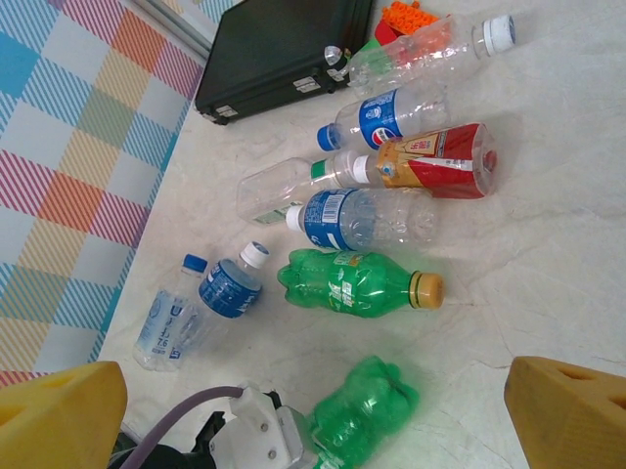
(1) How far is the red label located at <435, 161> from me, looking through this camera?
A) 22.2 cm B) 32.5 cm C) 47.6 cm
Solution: B
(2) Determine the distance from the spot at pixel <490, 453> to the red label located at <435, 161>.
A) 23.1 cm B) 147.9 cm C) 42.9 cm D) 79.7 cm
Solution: A
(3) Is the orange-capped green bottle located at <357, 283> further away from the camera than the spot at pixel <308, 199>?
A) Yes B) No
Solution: B
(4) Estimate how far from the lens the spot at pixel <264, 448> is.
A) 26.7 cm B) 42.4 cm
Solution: A
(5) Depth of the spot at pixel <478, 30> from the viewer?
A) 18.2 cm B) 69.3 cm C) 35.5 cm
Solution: C
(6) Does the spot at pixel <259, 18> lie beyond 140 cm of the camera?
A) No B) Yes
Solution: A
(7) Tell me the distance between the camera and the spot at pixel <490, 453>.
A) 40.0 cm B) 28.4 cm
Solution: B
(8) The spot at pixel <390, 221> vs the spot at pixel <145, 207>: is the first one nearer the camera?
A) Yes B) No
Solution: A
